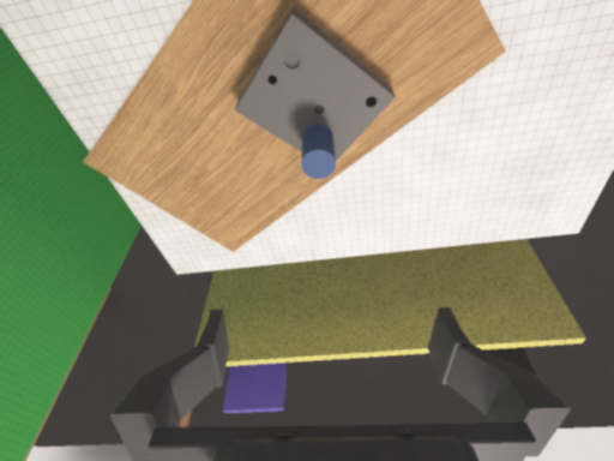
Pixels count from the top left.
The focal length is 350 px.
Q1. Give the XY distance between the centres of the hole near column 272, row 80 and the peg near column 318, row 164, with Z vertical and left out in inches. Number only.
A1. 4

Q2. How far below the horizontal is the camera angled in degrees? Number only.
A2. 45

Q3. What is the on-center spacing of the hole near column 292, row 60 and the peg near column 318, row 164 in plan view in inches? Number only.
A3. 4

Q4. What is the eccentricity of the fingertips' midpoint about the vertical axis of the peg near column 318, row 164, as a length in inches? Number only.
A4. 5

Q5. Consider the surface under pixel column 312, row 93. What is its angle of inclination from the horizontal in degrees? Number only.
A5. 0

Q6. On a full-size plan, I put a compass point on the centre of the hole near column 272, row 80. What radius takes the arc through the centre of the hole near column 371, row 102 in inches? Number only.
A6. 5

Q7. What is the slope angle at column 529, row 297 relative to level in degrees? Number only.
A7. 90

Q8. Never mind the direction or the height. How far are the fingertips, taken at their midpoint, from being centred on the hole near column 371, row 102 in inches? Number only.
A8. 4

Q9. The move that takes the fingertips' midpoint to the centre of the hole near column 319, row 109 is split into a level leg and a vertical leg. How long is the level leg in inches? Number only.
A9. 3

